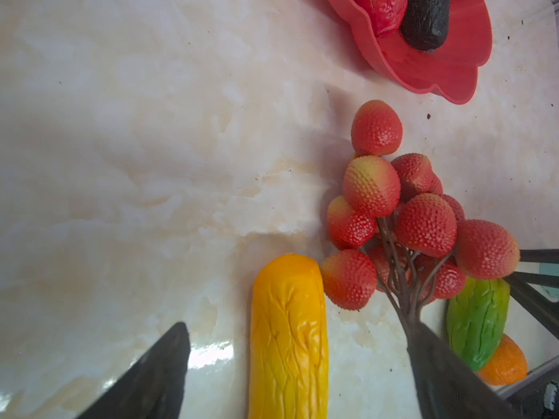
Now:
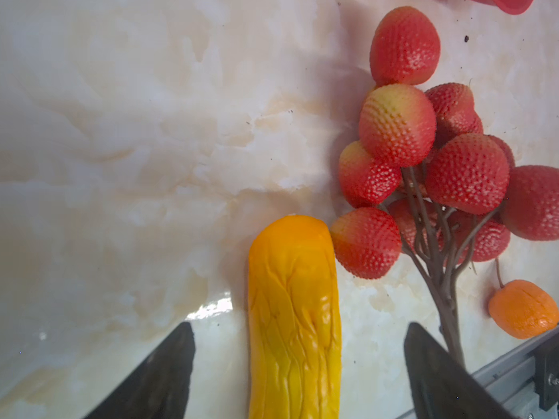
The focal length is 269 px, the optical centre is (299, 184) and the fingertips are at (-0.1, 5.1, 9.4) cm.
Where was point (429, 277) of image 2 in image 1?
[399, 308]
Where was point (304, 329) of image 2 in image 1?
[298, 347]
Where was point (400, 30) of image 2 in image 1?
[372, 117]
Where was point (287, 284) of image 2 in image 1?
[285, 309]
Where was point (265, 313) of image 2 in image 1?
[267, 334]
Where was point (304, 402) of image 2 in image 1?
[297, 415]
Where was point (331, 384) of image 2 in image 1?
[320, 399]
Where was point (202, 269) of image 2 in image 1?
[213, 298]
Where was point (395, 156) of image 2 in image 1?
[370, 209]
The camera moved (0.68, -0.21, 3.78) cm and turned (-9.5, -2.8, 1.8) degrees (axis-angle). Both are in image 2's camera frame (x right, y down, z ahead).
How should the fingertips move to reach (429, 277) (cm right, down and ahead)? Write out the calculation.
In image 1: (399, 308)
Lens distortion: small, but non-square pixels can throw off triangulation
Depth by eye ≈ 13.1 cm
Right of the camera ≈ 6.3 cm
Down from the camera ≈ 4.3 cm
Offset = (right, down, depth) − fingertips = (6.3, 4.3, 13.1) − (-0.1, 5.1, 9.4) = (6.4, -0.8, 3.7) cm
Is that point where the fingertips would close? no
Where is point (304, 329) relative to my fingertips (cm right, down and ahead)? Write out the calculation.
In image 1: (298, 347)
Lens distortion: small
Corrected for the turn = (298, 347) rotated by (9.5, 2.8, -1.8) degrees = (315, 291)
Shift in y = 291 − 329 = -38 px
Pixels from centre = 291 − 184 = 107 px
Depth = (focal length × move down − pixels from centre × move ahead) ÷ shift = (269 × (-0.21) − 107 × 3.78) ÷ (-38) = (-56.49 − 404.46) ÷ (-38) = -460.95 ÷ (-38) = 12.1 cm
Right of the camera ≈ 0.2 cm
Down from the camera ≈ 6.1 cm
Offset = (right, down, depth) − fingertips = (0.2, 6.1, 12.1) − (-0.1, 5.1, 9.4) = (0.3, 1.0, 2.7) cm
Is that point where the fingertips would close? no
